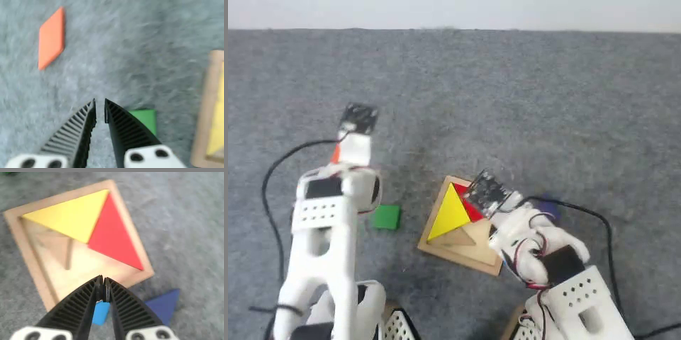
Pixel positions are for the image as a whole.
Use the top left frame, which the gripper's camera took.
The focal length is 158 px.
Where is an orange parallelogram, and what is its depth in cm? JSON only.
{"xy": [51, 38], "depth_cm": 17.4}
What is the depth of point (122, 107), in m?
0.177
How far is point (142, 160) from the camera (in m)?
0.072
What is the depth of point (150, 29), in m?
0.172
